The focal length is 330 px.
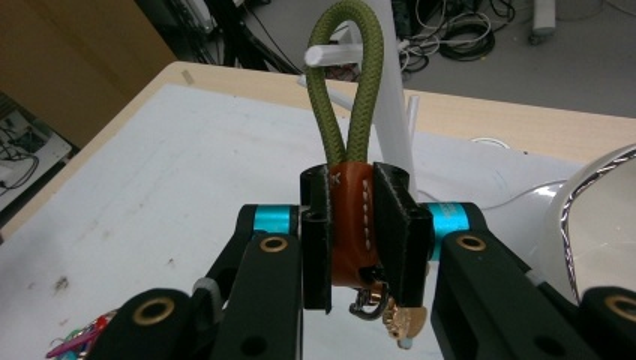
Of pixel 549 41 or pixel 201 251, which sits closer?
pixel 201 251

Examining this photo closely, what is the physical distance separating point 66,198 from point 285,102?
36.7 cm

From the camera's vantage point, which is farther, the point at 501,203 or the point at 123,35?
the point at 123,35

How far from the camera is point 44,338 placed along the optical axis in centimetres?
35.6

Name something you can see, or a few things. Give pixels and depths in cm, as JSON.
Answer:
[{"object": "keychain", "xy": [350, 218], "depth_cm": 10.2}]

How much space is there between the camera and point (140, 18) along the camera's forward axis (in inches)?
66.92

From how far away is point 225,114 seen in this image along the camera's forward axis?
1.602 feet

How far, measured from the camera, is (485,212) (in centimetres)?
26.9

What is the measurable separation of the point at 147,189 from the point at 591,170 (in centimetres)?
46.9

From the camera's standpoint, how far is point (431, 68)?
133.7 centimetres

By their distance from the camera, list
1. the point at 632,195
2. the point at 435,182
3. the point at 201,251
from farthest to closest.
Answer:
1. the point at 201,251
2. the point at 435,182
3. the point at 632,195

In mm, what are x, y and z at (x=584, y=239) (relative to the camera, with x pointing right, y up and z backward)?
(168, -37, -203)

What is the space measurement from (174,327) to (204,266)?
0.31 m

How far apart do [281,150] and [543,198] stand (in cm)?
27.6

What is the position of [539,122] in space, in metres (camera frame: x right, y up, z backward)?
(0.232, 0.061, -0.337)

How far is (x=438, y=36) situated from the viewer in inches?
55.85

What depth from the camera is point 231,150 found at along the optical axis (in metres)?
0.44

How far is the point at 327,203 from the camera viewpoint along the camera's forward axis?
8.7cm
